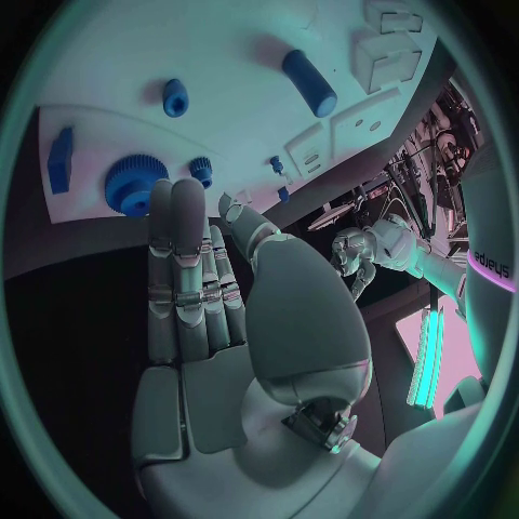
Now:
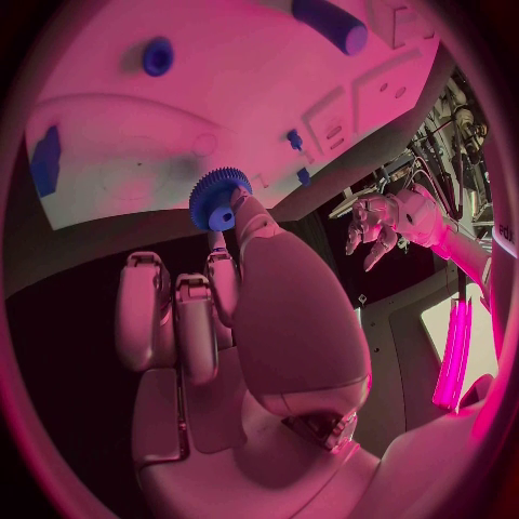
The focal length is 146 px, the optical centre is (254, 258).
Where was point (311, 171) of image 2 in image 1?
[290, 190]
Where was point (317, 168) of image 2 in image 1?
[295, 187]
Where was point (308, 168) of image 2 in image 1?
[288, 187]
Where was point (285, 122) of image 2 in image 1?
[270, 151]
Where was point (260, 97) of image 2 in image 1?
[250, 133]
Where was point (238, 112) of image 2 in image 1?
[231, 143]
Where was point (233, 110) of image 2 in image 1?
[227, 141]
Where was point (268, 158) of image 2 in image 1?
[253, 179]
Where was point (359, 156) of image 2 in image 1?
[336, 177]
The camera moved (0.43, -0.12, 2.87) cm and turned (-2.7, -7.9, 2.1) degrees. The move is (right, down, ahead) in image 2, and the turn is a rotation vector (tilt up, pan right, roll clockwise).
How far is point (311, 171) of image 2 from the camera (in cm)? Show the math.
In image 1: (290, 190)
Lens distortion: too large to triangulate
Depth ≈ 26.6 cm
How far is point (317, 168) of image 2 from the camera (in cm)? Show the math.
In image 1: (295, 187)
Lens distortion: too large to triangulate
Depth ≈ 26.1 cm
